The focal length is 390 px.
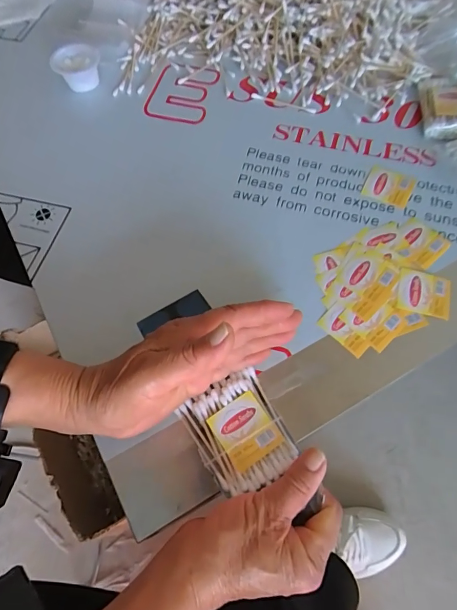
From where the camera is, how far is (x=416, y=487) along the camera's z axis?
68.6 centimetres

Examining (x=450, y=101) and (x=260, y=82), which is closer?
(x=450, y=101)

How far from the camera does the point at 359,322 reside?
322mm

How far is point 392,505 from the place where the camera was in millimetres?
673

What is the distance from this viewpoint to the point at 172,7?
0.479m

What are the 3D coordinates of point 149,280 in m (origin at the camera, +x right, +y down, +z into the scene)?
(-0.102, -0.032, 0.509)

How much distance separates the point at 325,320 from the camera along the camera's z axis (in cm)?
32.5

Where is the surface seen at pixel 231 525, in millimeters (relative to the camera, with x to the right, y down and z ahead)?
(2, 134, 237)

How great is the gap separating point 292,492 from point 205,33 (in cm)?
49.3

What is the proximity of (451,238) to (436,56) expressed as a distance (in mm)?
229

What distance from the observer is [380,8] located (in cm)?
40.5

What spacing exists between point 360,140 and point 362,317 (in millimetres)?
201

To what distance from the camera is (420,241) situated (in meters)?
0.353

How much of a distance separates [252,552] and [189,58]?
1.632 feet

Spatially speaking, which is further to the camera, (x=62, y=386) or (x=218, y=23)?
(x=218, y=23)

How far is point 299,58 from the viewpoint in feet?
1.431

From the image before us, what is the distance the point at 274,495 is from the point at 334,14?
46.6 cm

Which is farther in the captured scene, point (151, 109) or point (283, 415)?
point (151, 109)

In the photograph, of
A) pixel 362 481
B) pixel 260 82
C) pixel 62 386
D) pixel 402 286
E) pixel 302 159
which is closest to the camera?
pixel 62 386

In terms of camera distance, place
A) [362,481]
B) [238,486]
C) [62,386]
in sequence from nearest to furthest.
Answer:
[62,386] < [238,486] < [362,481]

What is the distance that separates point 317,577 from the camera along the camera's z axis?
0.776ft

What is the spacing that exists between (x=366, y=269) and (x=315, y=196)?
0.090 meters

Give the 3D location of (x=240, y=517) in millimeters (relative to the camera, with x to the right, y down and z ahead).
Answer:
(7, 131, 241)
